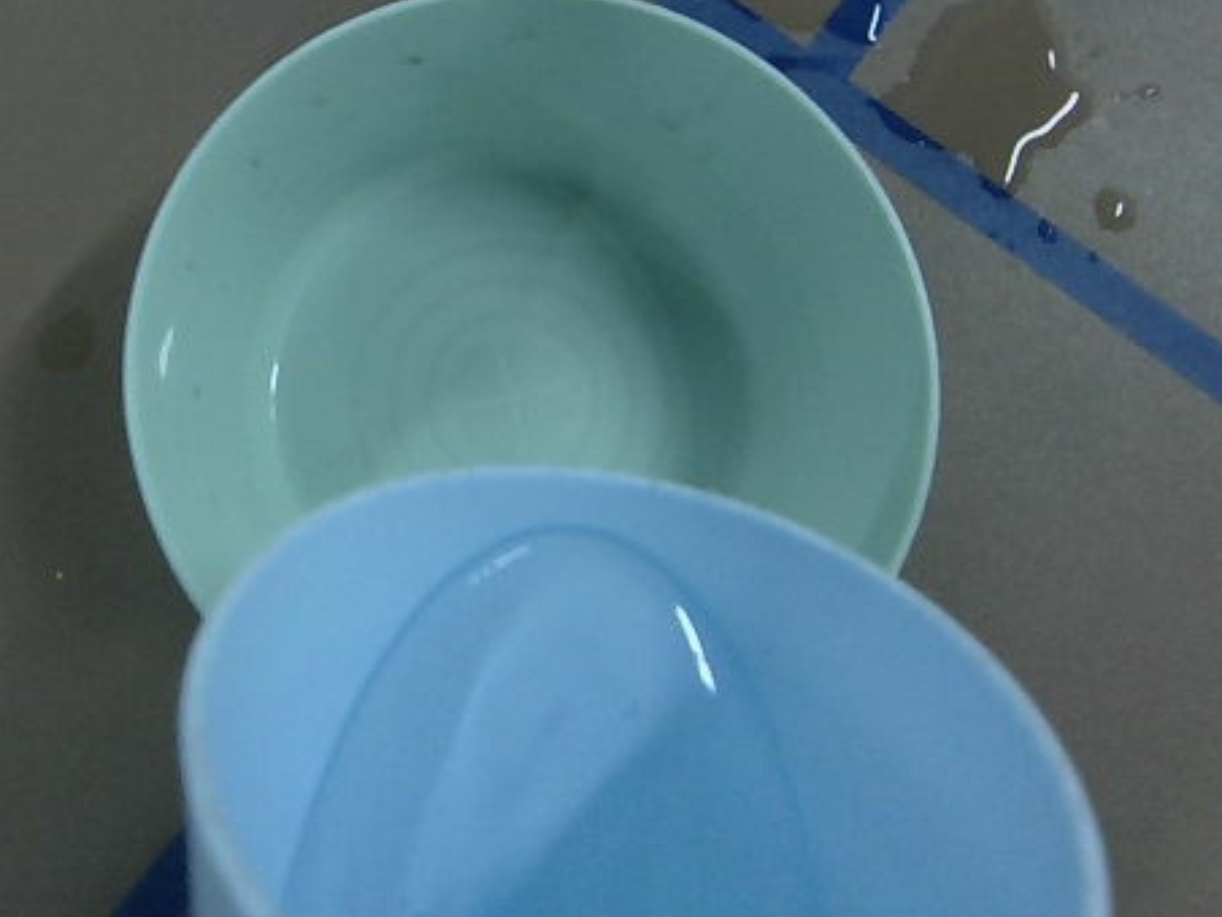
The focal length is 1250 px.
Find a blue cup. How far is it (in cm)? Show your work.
Location: (493, 699)
Endpoints: (185, 699), (1028, 699)
Size in pixels = 1028 - 185 = 843 px
Real size ≈ 9.4 cm
Depth = focal length × real size / size in pixels = 1250 × 9.4 / 843 = 13.9 cm
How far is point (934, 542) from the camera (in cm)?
22.2
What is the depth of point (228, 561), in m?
0.191
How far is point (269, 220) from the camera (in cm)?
21.1
